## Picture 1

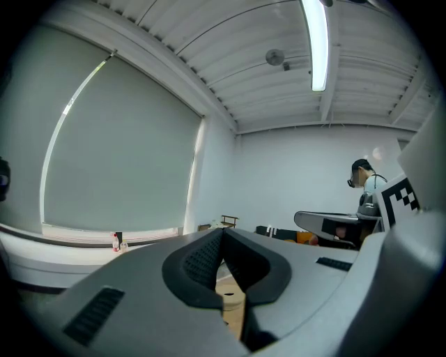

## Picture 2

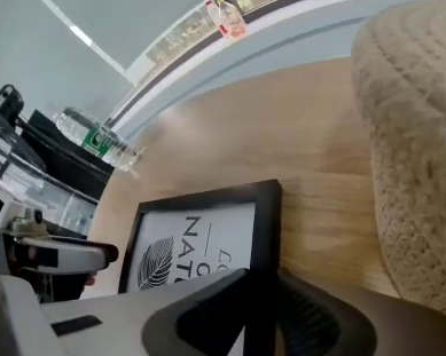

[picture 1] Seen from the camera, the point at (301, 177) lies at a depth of 199 cm.
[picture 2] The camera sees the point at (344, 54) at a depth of 67 cm.
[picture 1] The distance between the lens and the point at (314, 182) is 183 cm.
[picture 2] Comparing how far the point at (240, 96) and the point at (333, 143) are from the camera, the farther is the point at (240, 96).
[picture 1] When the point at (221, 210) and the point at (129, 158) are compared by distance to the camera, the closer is the point at (129, 158).
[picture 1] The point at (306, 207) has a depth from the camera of 183 cm.
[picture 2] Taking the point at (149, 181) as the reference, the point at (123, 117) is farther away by 131 cm.
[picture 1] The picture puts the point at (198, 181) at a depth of 174 cm.
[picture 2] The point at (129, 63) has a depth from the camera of 120 cm.
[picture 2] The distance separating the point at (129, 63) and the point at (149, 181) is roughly 141 cm.
